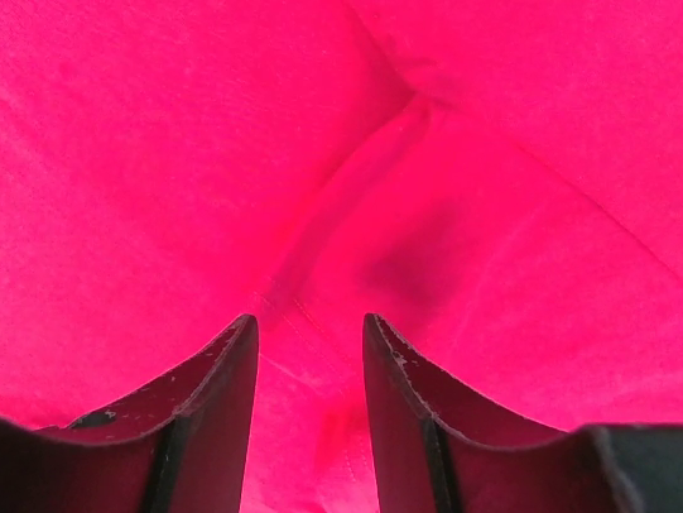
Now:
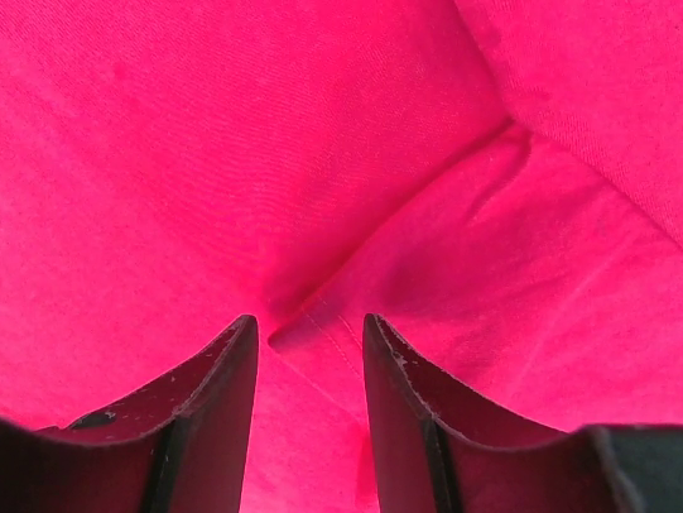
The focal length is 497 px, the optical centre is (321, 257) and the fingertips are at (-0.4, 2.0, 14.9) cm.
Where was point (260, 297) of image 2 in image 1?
[209, 273]
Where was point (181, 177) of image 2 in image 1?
[127, 163]
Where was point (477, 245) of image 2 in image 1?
[403, 211]
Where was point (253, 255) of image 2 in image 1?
[198, 234]
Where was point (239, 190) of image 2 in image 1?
[179, 172]
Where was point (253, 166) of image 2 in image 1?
[189, 149]
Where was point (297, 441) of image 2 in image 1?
[261, 417]
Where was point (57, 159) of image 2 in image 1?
[18, 153]
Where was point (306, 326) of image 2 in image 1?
[259, 305]
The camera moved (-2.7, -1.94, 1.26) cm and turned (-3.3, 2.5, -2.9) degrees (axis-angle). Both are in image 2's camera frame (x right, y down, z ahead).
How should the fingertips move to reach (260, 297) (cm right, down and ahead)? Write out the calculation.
Match in image 1: (209, 273)
Lens distortion: small
Corrected for the turn = (209, 273) rotated by (3.3, -2.5, 2.9) degrees = (186, 238)
Shift in x = 186 - 260 = -74 px
Pixels from centre = 186 - 321 = -135 px
Depth = (focal length * move right - pixels from centre * move ahead) / shift = (497 * (-2.7) - (-135) * 1.26) / (-74) = (-1341.9 - (-170.1)) / (-74) = -1171.8 / (-74) = 15.8 cm
Right of the camera = (x - centre x) * depth / focal length = (260 - 321) * 15.8 / 497 = -1.9 cm
Down from the camera = (y - centre y) * depth / focal length = (297 - 257) * 15.8 / 497 = 1.3 cm
Offset = (right, down, depth) - fingertips = (-1.9, 1.3, 15.8) - (-0.4, 2.0, 14.9) = (-1.5, -0.7, 0.9) cm
If I closed now, would that point be between the fingertips? maybe
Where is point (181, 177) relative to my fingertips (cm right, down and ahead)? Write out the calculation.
Match in image 1: (127, 163)
Lens distortion: small
Corrected for the turn = (127, 163) rotated by (3.3, -2.5, 2.9) degrees = (105, 120)
Shift in x = 105 - 181 = -76 px
Pixels from centre = 105 - 321 = -216 px
Depth = (focal length * move right - pixels from centre * move ahead) / shift = (497 * (-2.7) - (-216) * 1.26) / (-76) = (-1341.9 - (-272.16)) / (-76) = -1069.74 / (-76) = 14.1 cm
Right of the camera = (x - centre x) * depth / focal length = (181 - 321) * 14.1 / 497 = -4.0 cm
Down from the camera = (y - centre y) * depth / focal length = (177 - 257) * 14.1 / 497 = -2.3 cm
Offset = (right, down, depth) - fingertips = (-4.0, -2.3, 14.1) - (-0.4, 2.0, 14.9) = (-3.6, -4.3, -0.8) cm
If I closed now, would that point be between the fingertips? no
